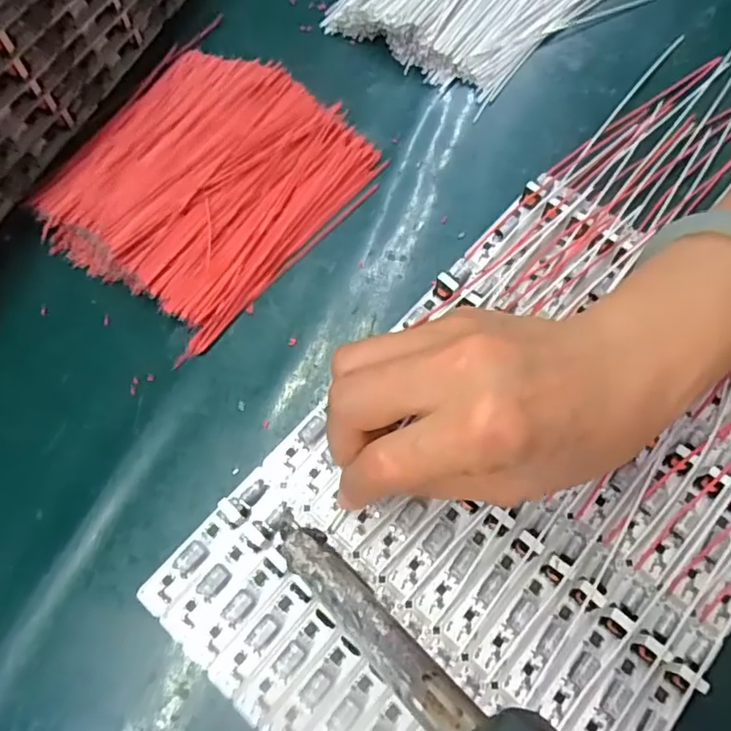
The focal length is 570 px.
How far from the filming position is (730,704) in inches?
8.90

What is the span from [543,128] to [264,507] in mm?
267

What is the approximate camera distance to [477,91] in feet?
1.145

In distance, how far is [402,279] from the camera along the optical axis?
303 millimetres

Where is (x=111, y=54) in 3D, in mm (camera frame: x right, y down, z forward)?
(-152, -186, 342)

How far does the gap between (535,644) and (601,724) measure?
0.036 m

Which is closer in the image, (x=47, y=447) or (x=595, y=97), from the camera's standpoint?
(x=47, y=447)

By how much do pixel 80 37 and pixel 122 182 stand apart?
94 mm

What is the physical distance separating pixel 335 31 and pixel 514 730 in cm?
38.7

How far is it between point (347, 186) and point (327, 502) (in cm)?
17.5

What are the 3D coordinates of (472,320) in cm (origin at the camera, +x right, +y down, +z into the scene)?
(4.0, -1.7, 21.2)

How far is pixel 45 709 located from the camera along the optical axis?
22.6cm

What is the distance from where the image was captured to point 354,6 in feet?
1.164

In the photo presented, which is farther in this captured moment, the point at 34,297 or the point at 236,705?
the point at 34,297

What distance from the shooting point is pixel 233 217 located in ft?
0.986

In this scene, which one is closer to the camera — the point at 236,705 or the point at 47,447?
the point at 236,705

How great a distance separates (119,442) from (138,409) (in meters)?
0.018

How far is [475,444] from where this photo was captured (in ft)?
0.593

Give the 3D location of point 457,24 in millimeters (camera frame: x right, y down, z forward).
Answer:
(56, -209, 351)

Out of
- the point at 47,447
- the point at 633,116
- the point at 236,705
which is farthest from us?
the point at 633,116

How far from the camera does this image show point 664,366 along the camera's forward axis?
0.208 m

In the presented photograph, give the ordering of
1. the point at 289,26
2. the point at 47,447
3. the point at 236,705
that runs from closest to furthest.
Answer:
the point at 236,705 < the point at 47,447 < the point at 289,26

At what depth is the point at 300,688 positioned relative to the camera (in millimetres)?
225
